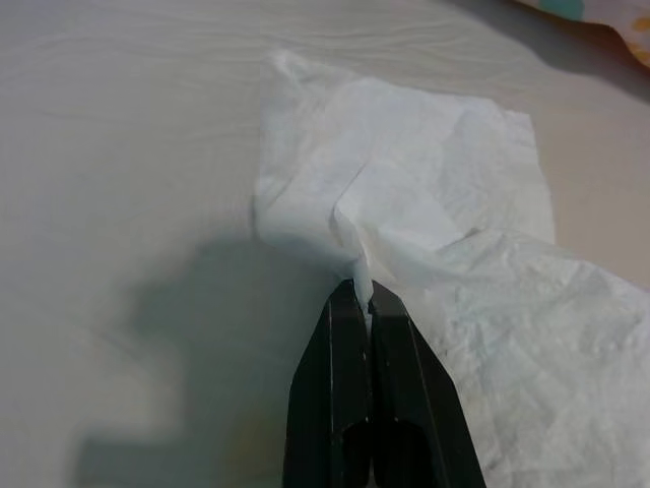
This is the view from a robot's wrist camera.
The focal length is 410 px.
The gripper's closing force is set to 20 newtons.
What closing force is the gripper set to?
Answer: 20 newtons
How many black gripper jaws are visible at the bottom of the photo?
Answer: Two
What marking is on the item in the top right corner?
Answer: Coloured dots
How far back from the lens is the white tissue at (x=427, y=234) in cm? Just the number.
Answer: 11.1
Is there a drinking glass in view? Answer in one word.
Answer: No
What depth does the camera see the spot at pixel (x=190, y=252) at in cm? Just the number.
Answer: 13.3
